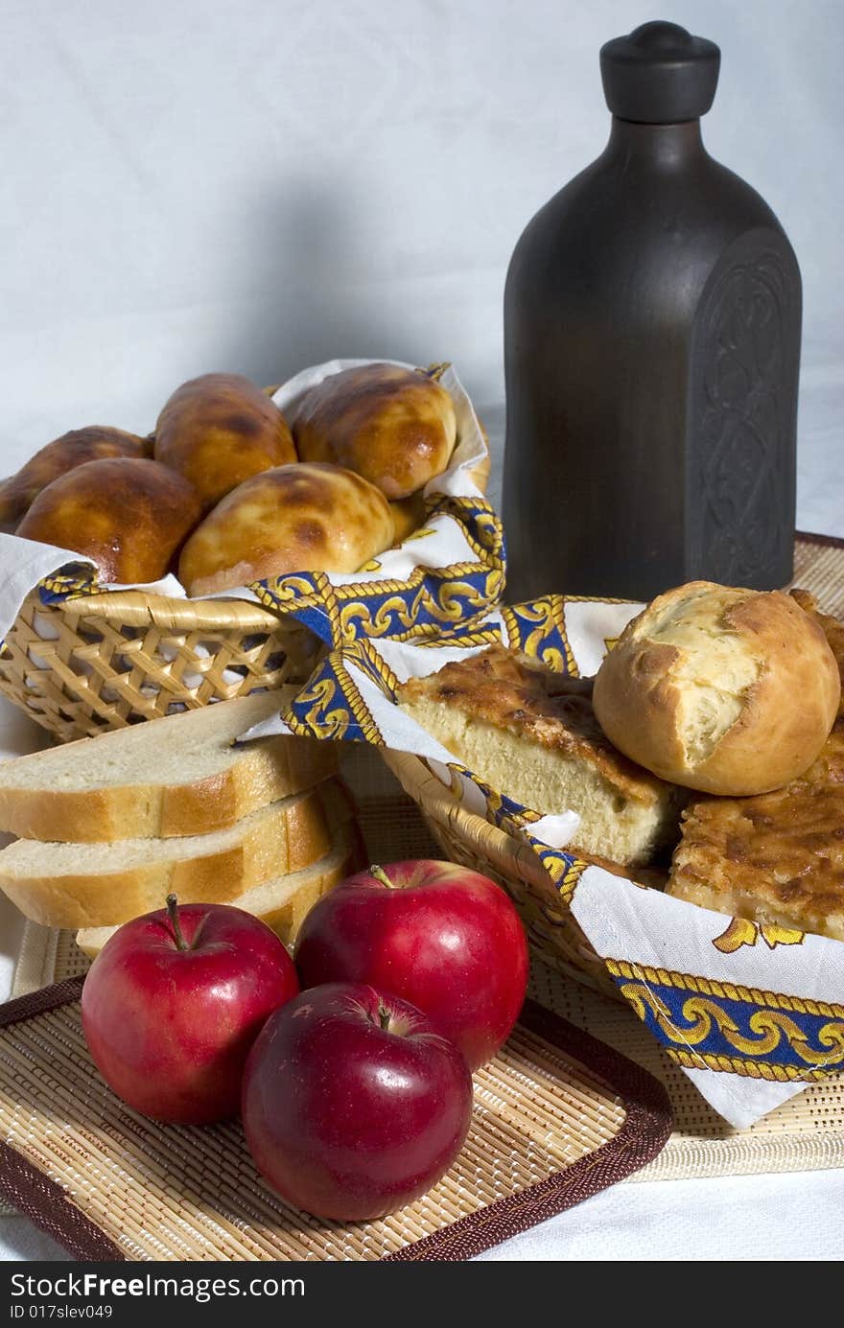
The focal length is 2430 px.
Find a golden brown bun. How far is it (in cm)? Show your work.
Location: (286, 528)
Edge pixels: (179, 561), (386, 502)
Span in pixels = sqrt((386 - 179)^2 + (561 - 502)^2) = 215 px
Actual span: about 8.3 cm
Distance = focal length * actual span / span in pixels = 2430 * 8.3 / 215 = 93.8 cm
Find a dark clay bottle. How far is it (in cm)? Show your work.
Location: (651, 354)
Edge pixels: (640, 596), (668, 23)
Span in pixels = sqrt((668 - 640)^2 + (596 - 23)^2) = 574 px
Actual span: about 23.3 cm
Distance = focal length * actual span / span in pixels = 2430 * 23.3 / 574 = 98.6 cm
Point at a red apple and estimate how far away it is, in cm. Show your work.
Location: (354, 1103)
Edge pixels: (327, 986), (378, 1217)
Span in pixels = sqrt((378 - 327)^2 + (1217 - 986)^2) = 237 px
Actual span: about 6.8 cm
Distance = focal length * actual span / span in pixels = 2430 * 6.8 / 237 = 69.7 cm
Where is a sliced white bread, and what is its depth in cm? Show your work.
Location: (275, 894)
Edge pixels: (86, 952), (361, 865)
Span in pixels = sqrt((361 - 86)^2 + (952 - 865)^2) = 288 px
Actual span: about 10.2 cm
Distance = focal length * actual span / span in pixels = 2430 * 10.2 / 288 = 86.1 cm
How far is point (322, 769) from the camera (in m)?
0.889
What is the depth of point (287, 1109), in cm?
69.5
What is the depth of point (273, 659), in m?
0.926
